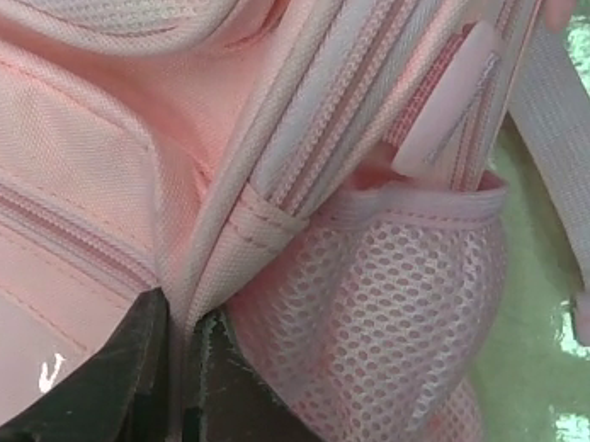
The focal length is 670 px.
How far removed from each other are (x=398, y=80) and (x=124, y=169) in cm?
5.8

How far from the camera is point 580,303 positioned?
259 millimetres

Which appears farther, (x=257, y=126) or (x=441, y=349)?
(x=441, y=349)

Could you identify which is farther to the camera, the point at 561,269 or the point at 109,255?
the point at 561,269

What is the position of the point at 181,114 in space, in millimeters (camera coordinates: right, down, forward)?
(-24, -22, 138)

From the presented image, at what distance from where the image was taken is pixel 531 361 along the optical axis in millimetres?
265

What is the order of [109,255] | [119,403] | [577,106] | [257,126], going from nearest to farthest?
[119,403] < [257,126] < [109,255] < [577,106]

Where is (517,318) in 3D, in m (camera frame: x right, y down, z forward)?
(0.084, 0.037, 0.265)

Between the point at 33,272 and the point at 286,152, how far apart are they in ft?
0.239

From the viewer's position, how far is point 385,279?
149 mm

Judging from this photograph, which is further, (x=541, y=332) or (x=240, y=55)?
(x=541, y=332)

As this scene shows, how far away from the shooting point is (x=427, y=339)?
0.152 meters

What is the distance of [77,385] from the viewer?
0.301 feet

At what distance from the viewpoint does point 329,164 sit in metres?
0.122

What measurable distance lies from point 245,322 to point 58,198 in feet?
0.165

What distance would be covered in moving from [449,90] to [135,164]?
0.211 ft

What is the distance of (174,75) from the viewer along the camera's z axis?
135mm

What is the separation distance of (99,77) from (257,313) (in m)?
0.061

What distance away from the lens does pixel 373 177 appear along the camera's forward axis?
5.72 inches

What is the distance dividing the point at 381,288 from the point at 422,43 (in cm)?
5.4

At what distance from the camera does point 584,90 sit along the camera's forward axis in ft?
0.828

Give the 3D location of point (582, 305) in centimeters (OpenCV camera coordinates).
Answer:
(10.6, 3.1, 25.9)

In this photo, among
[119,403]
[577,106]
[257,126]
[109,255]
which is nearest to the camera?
[119,403]
